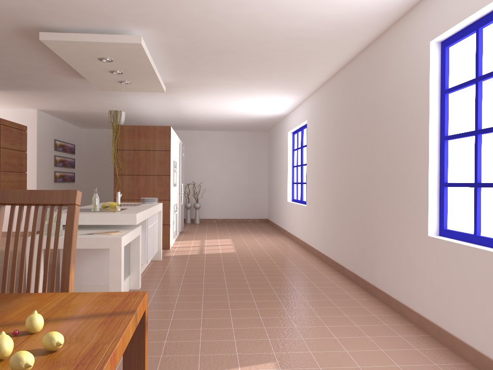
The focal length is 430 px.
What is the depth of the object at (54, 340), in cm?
89.1
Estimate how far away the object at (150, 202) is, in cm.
586.5
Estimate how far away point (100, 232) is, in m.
3.649
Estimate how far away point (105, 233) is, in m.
3.681
